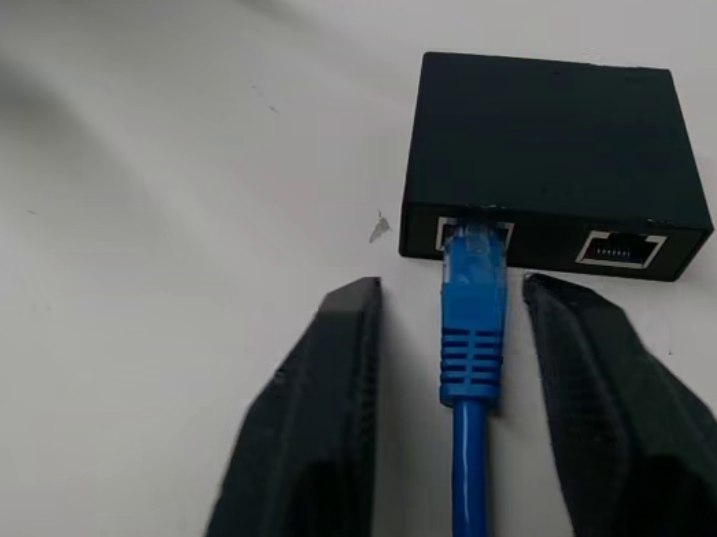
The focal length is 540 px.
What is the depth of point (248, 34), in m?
0.153
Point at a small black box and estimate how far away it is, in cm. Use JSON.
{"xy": [568, 155], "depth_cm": 10.5}
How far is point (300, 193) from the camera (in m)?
0.121
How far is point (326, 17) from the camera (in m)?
0.158
